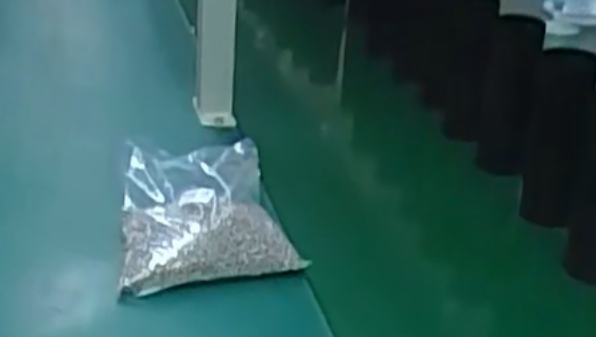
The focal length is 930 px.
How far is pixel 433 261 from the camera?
4.009ft

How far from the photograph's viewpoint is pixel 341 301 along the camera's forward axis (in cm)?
131.1

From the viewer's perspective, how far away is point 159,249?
72.4 cm

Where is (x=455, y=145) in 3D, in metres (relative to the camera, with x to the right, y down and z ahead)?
(0.193, -0.029, 1.147)

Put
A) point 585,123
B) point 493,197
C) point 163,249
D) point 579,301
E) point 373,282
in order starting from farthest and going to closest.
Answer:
point 373,282 > point 493,197 > point 579,301 > point 585,123 > point 163,249

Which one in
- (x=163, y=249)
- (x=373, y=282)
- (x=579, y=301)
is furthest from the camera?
(x=373, y=282)

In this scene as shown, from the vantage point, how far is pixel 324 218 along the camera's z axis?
1.33m

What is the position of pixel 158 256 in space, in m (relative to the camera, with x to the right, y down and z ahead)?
(-0.109, 0.068, 0.723)

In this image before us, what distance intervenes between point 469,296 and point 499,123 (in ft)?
0.68

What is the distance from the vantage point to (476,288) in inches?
42.86

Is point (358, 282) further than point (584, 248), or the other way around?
point (358, 282)

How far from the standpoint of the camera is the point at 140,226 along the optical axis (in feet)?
2.49

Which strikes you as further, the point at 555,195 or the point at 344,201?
the point at 344,201

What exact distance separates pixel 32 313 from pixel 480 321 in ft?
1.89

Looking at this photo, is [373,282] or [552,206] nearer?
[552,206]

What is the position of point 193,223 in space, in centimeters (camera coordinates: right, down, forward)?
(-8.5, 4.5, 75.3)

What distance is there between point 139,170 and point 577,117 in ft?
1.34

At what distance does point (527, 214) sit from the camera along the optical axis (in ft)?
3.22

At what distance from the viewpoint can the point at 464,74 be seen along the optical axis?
1.18 metres

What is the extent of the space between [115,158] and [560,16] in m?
1.19

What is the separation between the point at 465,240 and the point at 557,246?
0.22 m

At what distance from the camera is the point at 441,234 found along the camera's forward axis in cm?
121.0

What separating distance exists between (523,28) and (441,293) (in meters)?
0.36
